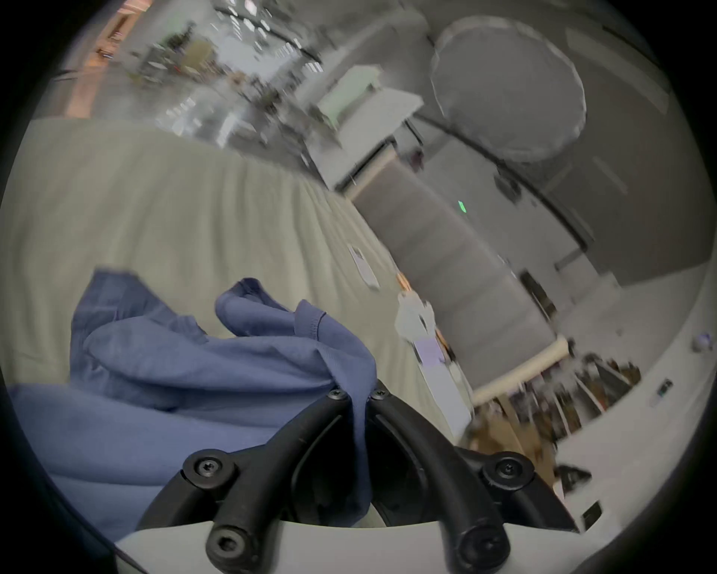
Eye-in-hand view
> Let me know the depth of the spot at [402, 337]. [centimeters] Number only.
52.8
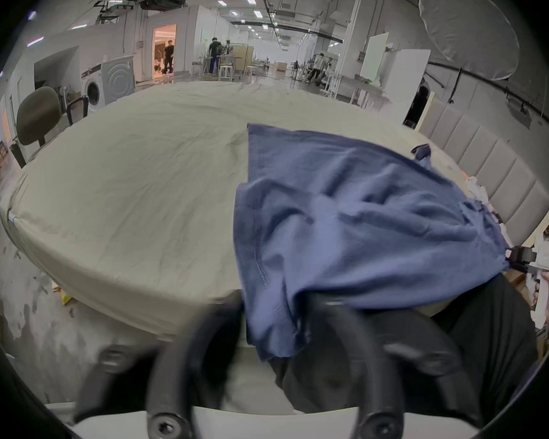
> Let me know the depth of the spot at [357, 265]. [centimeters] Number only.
13.7
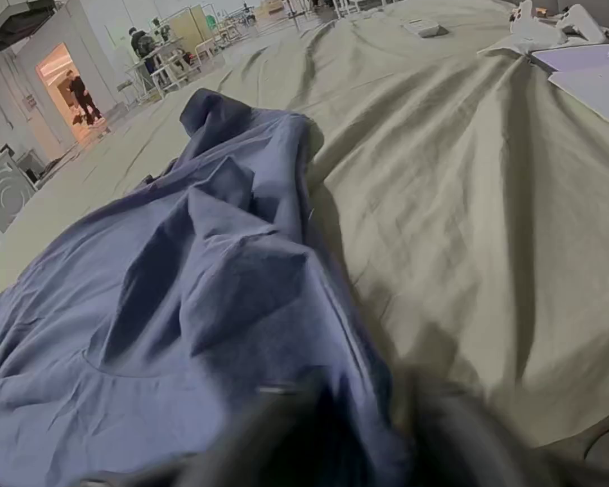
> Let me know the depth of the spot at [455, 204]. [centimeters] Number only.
17.7
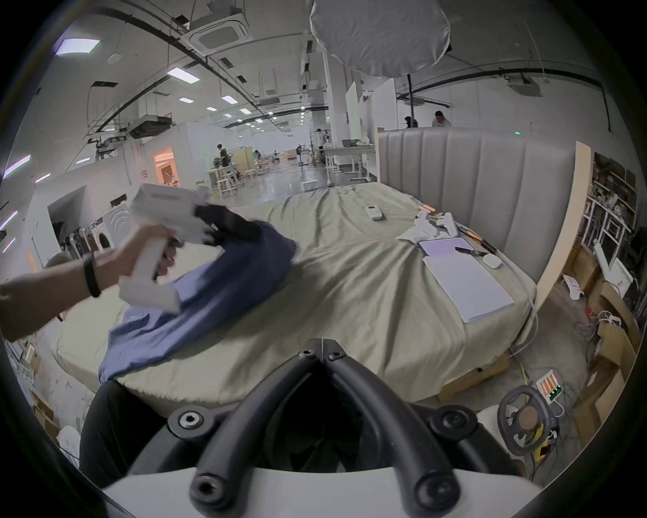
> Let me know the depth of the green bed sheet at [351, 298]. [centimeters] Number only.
37.5
